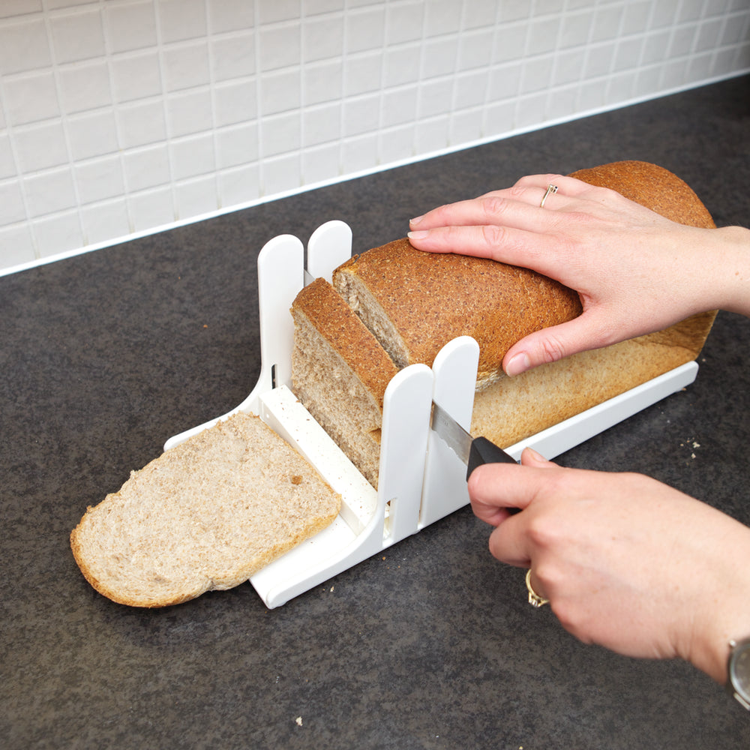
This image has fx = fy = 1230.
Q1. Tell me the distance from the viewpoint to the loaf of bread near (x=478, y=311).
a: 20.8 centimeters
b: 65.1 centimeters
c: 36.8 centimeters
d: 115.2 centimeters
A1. b

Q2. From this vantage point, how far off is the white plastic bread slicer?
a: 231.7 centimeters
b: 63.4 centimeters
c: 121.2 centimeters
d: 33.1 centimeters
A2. b

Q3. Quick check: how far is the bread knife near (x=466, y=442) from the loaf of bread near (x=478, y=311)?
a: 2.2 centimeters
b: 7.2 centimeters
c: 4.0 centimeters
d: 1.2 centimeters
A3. b

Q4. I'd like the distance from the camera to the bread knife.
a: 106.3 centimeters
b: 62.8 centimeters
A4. b

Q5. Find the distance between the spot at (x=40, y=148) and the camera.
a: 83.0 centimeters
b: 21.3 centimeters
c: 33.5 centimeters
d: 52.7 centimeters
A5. a

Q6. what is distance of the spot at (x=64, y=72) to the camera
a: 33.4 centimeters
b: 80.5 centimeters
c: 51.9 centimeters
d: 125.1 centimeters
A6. b

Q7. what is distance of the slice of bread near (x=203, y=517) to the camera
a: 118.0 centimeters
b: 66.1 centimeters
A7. b

